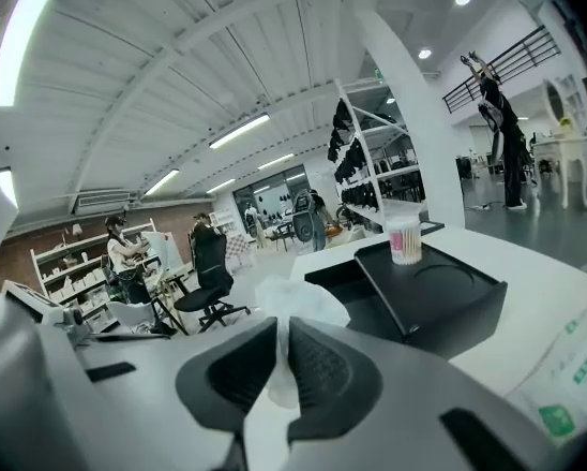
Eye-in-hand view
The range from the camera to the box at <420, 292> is 7 inches.
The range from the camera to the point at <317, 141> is 191 inches.
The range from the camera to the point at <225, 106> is 88 inches.
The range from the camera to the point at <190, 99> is 68 inches.
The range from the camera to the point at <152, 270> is 122 inches.
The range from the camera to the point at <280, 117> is 130 inches.
